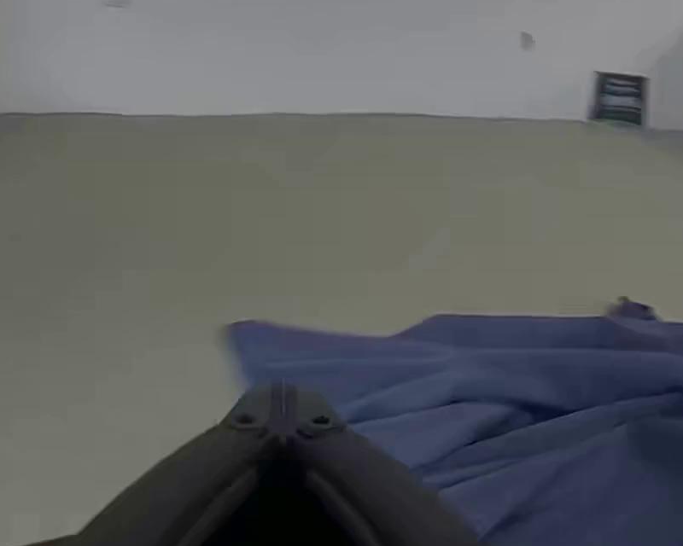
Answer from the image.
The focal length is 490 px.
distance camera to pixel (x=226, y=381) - 38 centimetres
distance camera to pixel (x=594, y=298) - 49 centimetres
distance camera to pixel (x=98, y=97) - 103 centimetres
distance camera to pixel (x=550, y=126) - 103 centimetres
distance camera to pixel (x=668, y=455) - 31 centimetres
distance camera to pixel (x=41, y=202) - 61 centimetres
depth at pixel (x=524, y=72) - 107 centimetres
